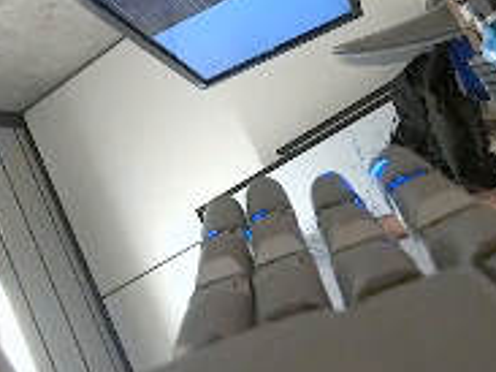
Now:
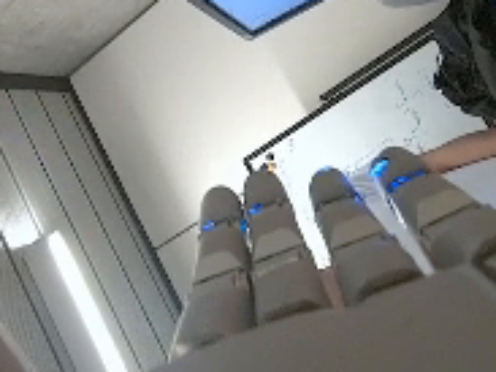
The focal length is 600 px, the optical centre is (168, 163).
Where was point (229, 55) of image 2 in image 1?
[184, 103]
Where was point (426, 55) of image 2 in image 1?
[383, 116]
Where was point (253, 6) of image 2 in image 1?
[207, 54]
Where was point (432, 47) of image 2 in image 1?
[388, 108]
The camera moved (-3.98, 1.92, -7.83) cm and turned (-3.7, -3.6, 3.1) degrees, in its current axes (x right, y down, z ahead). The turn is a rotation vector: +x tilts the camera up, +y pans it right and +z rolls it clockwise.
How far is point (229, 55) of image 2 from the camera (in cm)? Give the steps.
In image 1: (184, 103)
Lens distortion: small, but non-square pixels can throw off triangulation
Depth by eye ≈ 261.2 cm
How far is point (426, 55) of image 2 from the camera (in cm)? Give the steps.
In image 1: (383, 116)
Lens distortion: small, but non-square pixels can throw off triangulation
Depth by eye ≈ 209.6 cm
